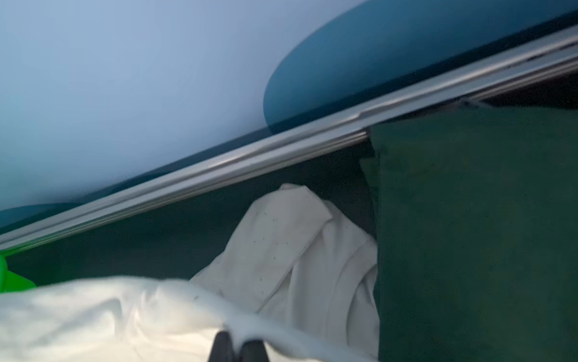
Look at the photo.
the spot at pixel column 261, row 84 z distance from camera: 14.7 inches
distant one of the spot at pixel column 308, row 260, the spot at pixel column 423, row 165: the spot at pixel column 308, row 260
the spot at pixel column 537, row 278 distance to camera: 10.8 inches
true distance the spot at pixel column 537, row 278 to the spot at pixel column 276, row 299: 10.0 inches
